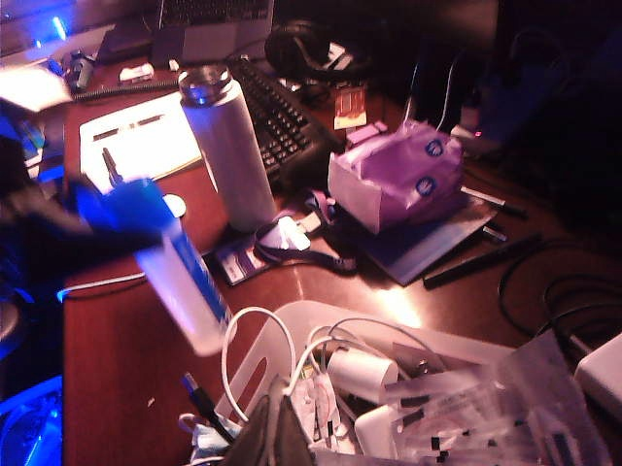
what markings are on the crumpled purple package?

dark round spots

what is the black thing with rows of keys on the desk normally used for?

it's used for typing on a computer.

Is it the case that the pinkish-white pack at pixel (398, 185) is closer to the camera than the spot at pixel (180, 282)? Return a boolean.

False

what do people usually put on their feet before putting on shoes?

socks

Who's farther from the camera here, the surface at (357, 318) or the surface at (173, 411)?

surface at (173, 411)

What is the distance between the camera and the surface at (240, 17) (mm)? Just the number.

1020

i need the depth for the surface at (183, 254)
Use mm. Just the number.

314

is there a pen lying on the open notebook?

yes, there's a pen lying on it.

